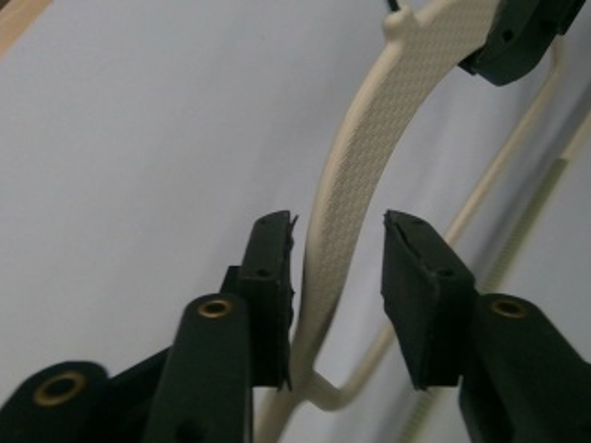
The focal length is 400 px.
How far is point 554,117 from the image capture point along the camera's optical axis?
205mm

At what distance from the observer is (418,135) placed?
21.6cm

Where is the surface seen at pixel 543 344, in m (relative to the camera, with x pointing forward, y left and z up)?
(0.062, -0.039, -0.019)

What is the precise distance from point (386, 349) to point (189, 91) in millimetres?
205

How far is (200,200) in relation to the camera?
0.742ft

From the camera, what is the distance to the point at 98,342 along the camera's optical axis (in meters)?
0.20

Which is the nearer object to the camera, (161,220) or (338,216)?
(338,216)

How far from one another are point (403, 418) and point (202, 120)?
19.9 centimetres

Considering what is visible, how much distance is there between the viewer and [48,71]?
30.9cm

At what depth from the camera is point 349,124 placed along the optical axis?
0.281ft

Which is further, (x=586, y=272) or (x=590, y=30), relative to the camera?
(x=590, y=30)

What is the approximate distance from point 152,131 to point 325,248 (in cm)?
20.4

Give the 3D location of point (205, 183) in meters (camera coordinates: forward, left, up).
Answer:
(0.231, 0.052, 0.022)

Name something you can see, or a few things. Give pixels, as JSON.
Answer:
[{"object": "hanger", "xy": [403, 89]}]

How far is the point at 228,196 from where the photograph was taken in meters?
0.22

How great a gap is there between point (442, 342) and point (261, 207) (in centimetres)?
14.9

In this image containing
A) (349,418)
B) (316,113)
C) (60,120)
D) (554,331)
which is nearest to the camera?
(554,331)

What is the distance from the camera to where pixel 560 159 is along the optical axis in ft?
0.64
